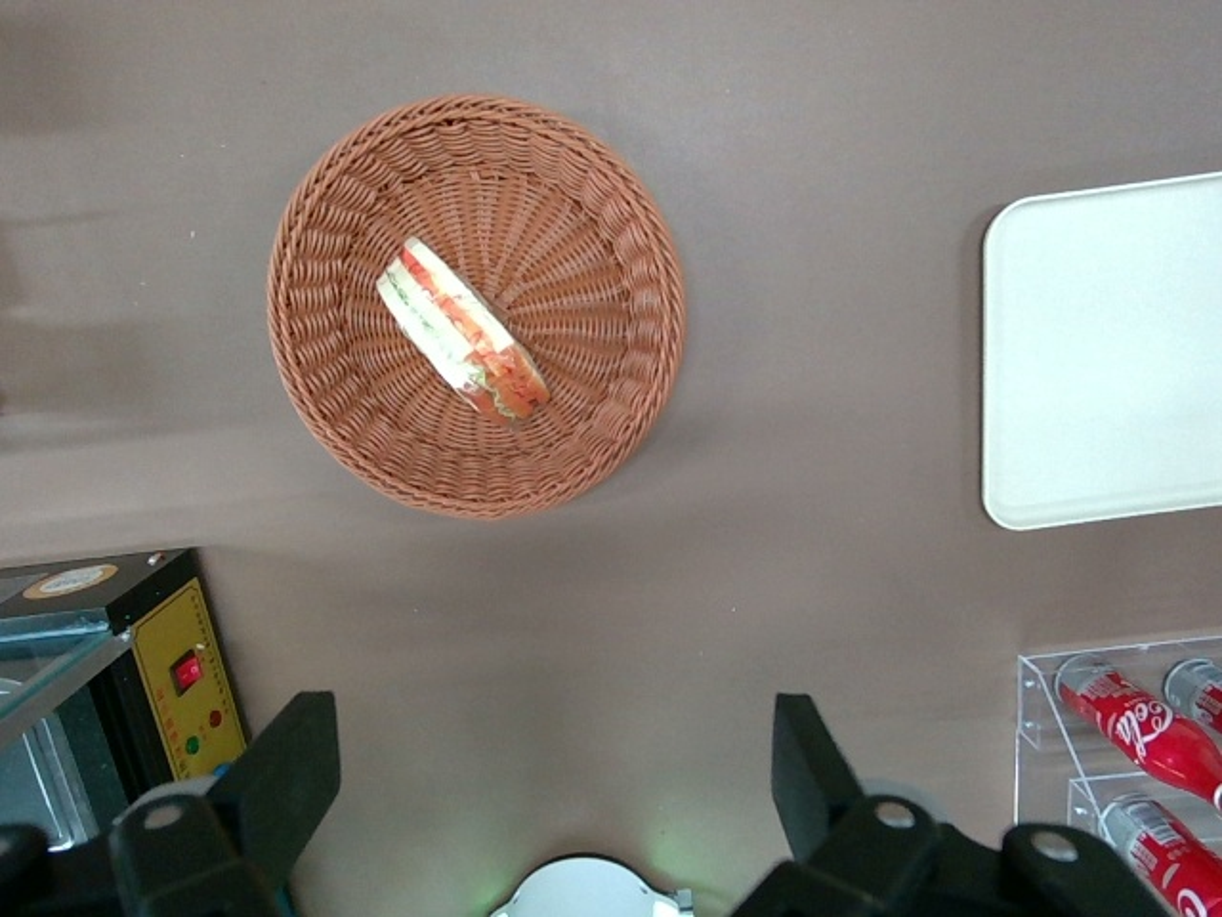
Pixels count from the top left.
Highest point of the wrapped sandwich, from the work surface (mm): 133
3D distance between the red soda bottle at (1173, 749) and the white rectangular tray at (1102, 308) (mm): 335
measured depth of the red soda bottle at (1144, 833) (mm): 564
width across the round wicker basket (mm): 288
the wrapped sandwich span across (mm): 49
